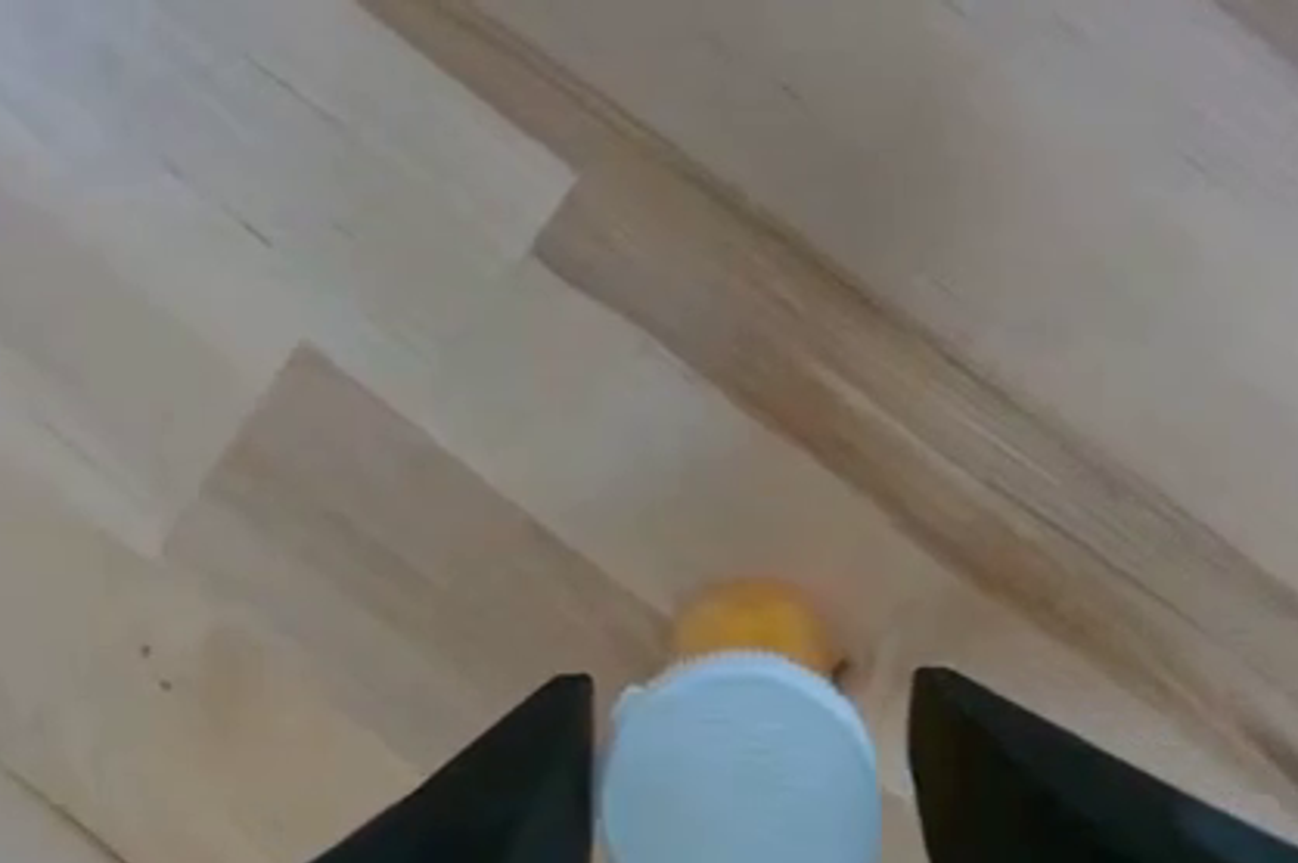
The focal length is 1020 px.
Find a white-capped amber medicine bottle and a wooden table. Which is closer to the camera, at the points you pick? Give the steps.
White-capped amber medicine bottle: pixel (743, 796), depth ≈ 9.1 cm
Wooden table: pixel (63, 346), depth ≈ 15.7 cm
Depths: 9.1 < 15.7
Closer to the camera: white-capped amber medicine bottle
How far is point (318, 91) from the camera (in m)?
0.147
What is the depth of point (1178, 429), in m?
0.139
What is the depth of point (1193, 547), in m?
0.141
